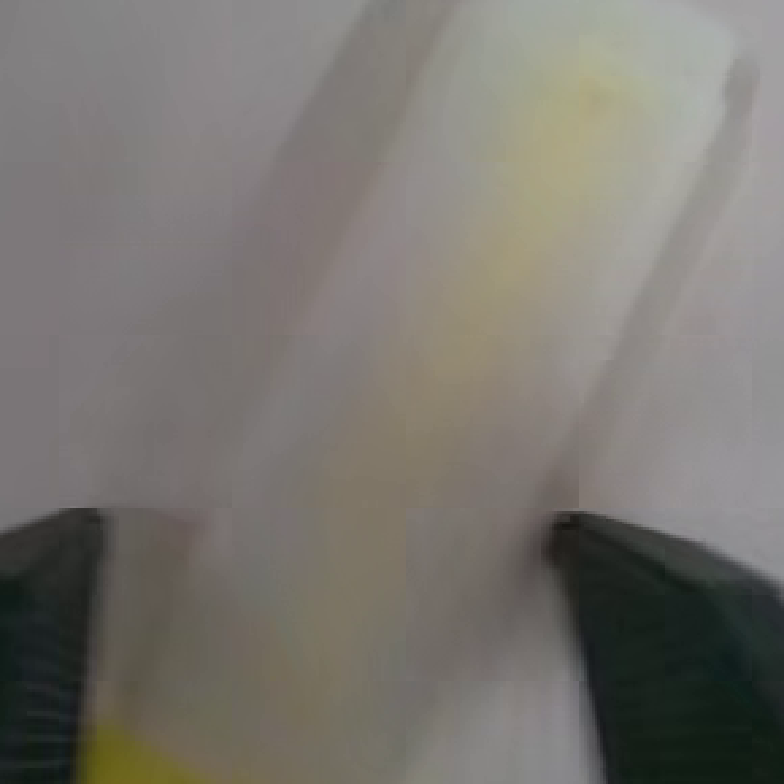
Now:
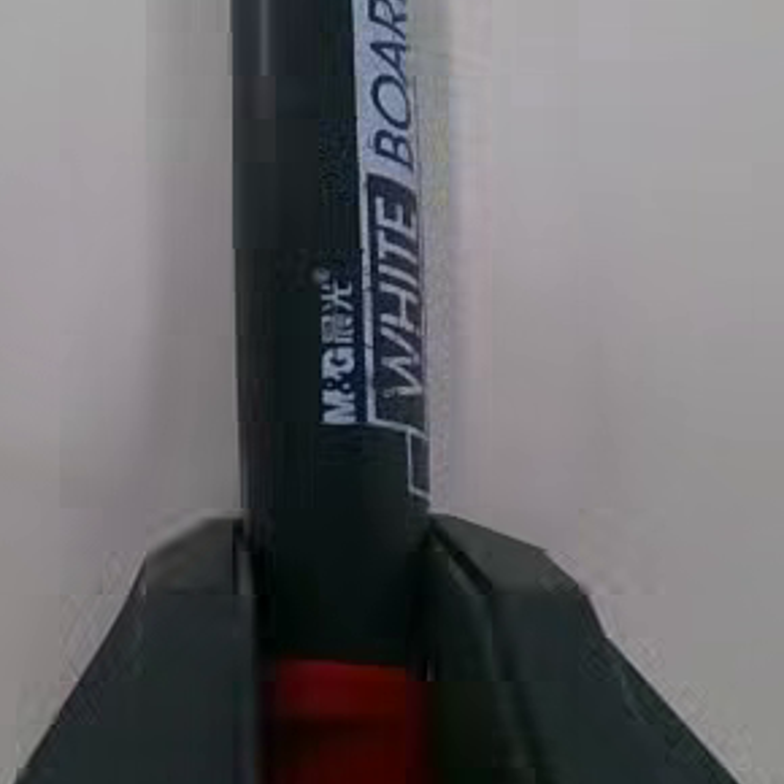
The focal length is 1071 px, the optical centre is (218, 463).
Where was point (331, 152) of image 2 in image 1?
moved
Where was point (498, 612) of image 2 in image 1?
on the gripper
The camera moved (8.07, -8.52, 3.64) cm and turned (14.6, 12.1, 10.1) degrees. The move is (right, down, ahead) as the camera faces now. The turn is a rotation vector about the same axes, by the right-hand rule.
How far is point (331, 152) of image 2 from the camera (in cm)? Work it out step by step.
Match in image 1: it moved, so can't triangulate
Depth by eye ~ 9.2 cm
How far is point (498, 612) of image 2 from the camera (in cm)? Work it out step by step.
Match in image 1: it moves with the camera, so can't triangulate
Depth by eye ~ 7.5 cm
